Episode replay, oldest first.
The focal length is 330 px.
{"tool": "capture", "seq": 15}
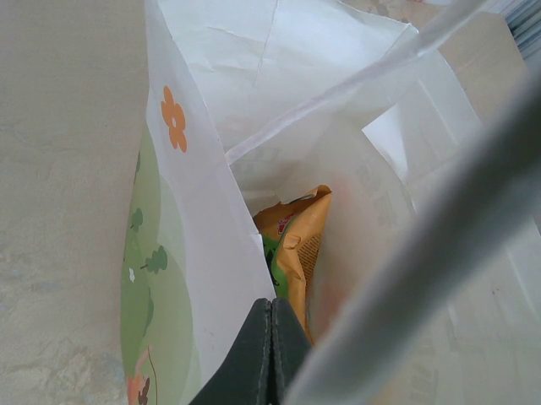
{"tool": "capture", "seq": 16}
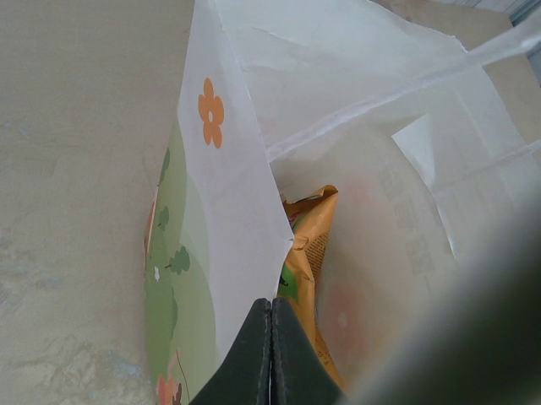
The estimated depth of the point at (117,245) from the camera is 0.314 m.
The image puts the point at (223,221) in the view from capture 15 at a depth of 0.121 m.
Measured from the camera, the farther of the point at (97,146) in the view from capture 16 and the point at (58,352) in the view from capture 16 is the point at (97,146) in the view from capture 16.
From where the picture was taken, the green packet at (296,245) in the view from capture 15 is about 0.226 m away.
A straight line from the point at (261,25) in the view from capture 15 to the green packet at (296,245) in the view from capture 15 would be 0.136 m long.
